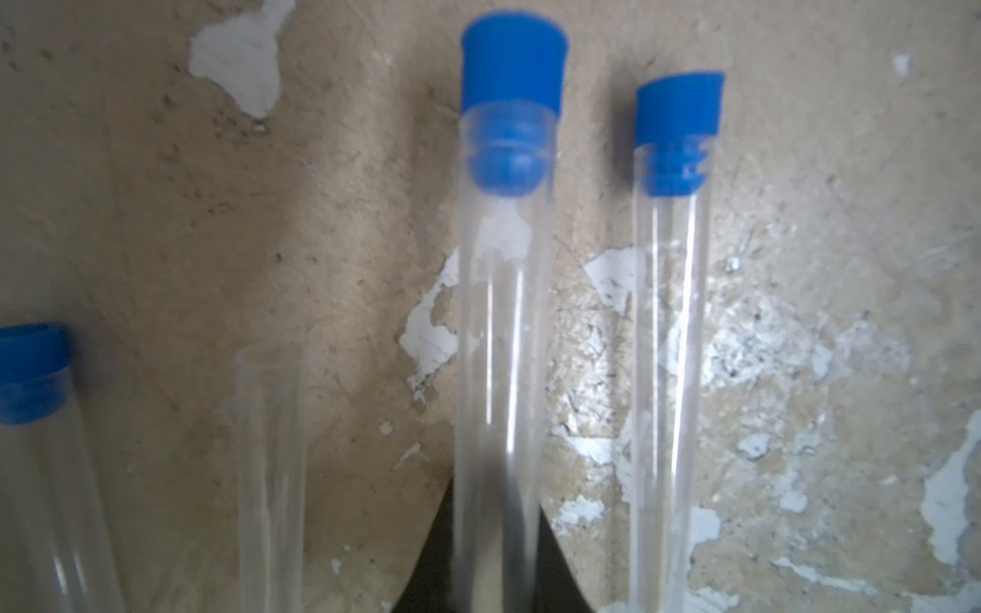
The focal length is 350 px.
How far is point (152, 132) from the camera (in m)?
0.08
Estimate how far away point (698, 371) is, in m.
0.09
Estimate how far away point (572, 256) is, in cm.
8.5
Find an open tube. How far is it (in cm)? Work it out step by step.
Position in the image: (270, 467)
Opposite edges: (237, 478), (305, 477)
Span in the image = sqrt((305 - 237)^2 + (478 - 477)^2) = 68 px
True span ≈ 1.9 cm
Depth = focal length * true span / span in the image = 350 * 1.9 / 68 = 9.8 cm
